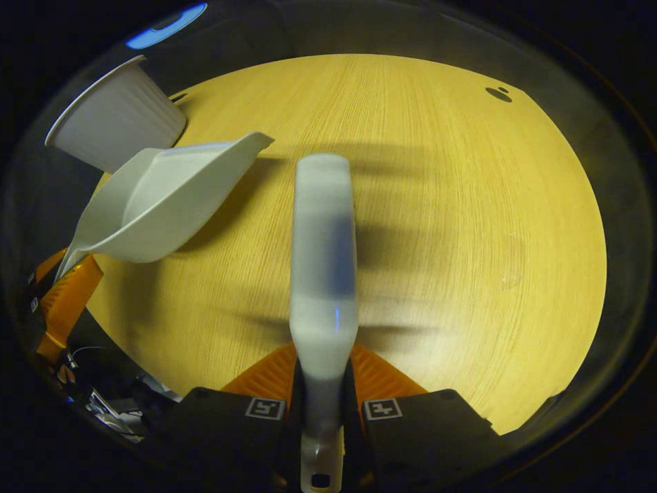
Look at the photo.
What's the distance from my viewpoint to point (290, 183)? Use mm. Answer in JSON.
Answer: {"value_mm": 137}
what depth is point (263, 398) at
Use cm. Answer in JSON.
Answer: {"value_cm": 6.2}
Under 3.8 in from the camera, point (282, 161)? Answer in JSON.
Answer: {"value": false}
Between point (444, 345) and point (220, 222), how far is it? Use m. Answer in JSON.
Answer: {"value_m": 0.167}
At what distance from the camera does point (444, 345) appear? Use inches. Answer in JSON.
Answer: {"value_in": 3.9}
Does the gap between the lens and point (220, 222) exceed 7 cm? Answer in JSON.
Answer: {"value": true}
